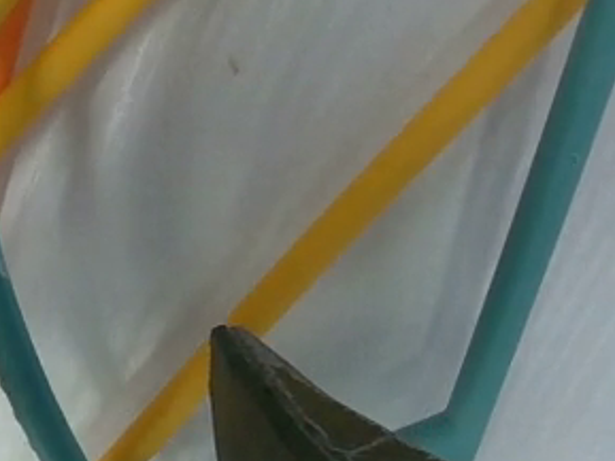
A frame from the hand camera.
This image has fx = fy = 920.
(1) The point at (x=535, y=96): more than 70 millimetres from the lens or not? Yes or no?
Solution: Yes.
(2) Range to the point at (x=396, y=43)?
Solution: 152 millimetres.
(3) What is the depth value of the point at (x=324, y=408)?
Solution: 109 millimetres.
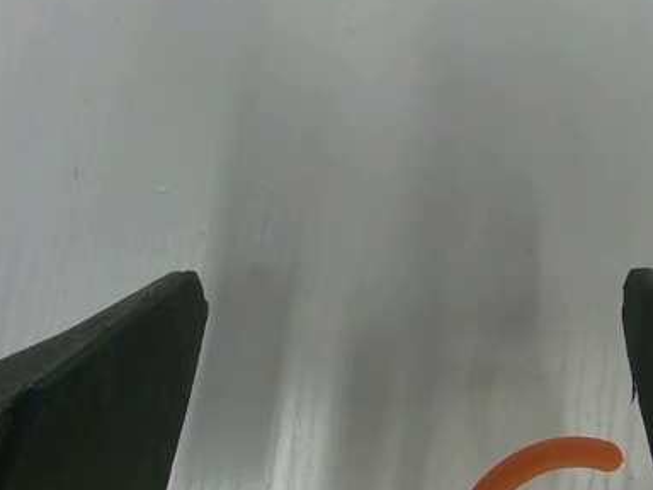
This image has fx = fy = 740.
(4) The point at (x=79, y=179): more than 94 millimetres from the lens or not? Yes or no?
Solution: Yes.
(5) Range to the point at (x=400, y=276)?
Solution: 191 millimetres.
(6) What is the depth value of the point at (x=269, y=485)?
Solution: 190 millimetres.
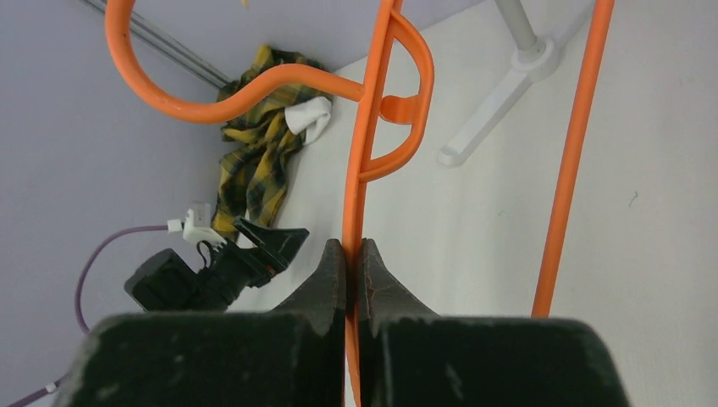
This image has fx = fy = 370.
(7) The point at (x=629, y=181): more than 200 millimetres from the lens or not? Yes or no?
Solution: Yes.
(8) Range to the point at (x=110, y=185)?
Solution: 730 millimetres.
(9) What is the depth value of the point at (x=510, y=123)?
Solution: 501 millimetres.
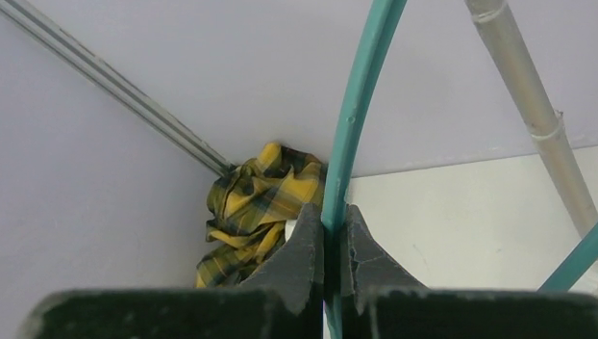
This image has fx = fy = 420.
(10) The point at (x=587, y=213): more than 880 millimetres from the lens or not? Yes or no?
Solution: No.
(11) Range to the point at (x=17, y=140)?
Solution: 700 millimetres.
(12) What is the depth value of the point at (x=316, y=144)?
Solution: 775 millimetres.
